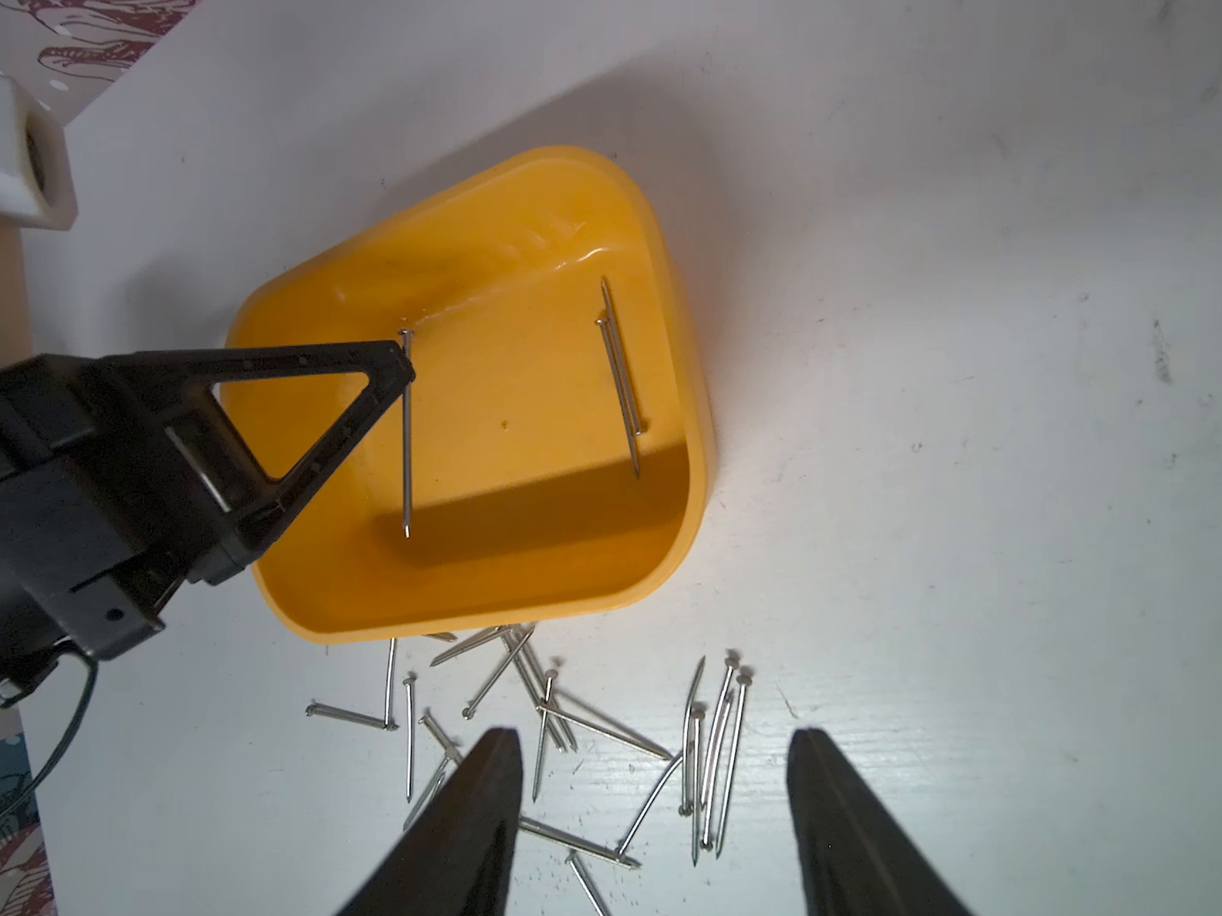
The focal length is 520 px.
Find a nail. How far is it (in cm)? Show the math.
Position in the image: (746, 677)
Edges: (715, 853), (745, 673)
Apparent size = √((745 − 715)² + (853 − 673)²) = 182 px
Real size ≈ 8.9 cm
Depth = focal length × real size / apparent size = 520 × 8.9 / 182 = 25.4 cm
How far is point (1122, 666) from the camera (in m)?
0.194
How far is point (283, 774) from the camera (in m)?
0.357
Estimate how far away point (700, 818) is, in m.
0.254
